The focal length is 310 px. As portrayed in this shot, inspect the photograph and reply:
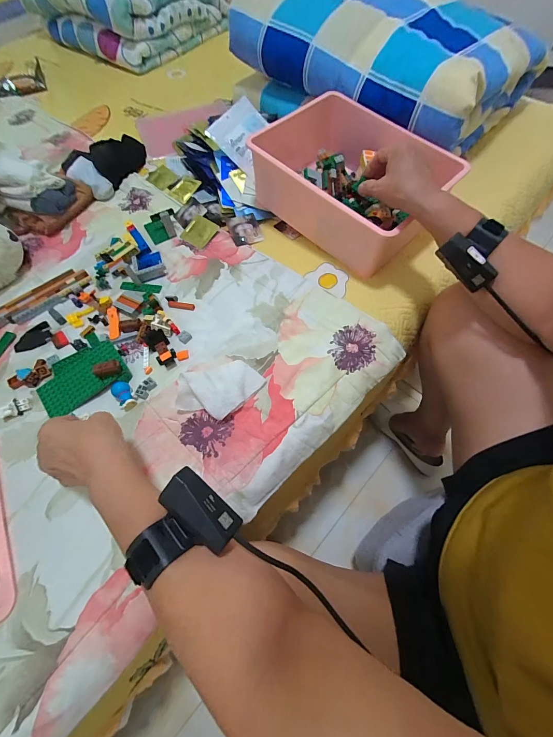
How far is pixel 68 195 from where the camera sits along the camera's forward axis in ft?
2.075

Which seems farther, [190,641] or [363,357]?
[363,357]

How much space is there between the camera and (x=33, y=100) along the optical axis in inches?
35.48

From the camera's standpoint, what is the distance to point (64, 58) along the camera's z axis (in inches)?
40.04

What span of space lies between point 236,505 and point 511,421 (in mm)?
383

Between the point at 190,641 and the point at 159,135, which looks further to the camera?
the point at 159,135

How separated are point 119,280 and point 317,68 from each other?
0.547 meters

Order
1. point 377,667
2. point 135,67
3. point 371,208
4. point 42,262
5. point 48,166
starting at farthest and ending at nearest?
1. point 135,67
2. point 48,166
3. point 42,262
4. point 371,208
5. point 377,667

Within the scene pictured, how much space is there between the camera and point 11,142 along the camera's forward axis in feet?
2.642

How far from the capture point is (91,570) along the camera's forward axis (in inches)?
13.47

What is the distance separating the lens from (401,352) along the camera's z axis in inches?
18.73

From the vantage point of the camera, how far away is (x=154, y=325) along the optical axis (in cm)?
48.8

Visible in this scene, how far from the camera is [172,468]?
0.390 metres

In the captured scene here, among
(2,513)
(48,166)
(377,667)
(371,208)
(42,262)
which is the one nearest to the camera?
(377,667)

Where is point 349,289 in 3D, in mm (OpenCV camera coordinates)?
(124, -134, 514)

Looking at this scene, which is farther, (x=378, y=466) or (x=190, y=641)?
(x=378, y=466)

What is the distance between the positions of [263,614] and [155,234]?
2.101 feet

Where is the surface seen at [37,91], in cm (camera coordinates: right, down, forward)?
(-70.8, -82.2, 91.8)

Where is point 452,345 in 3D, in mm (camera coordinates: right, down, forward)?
(257, -34, 444)

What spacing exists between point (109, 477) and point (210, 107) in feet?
3.077

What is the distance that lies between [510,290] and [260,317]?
333 mm

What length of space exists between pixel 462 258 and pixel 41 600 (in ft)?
1.997

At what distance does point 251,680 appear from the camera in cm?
19.6
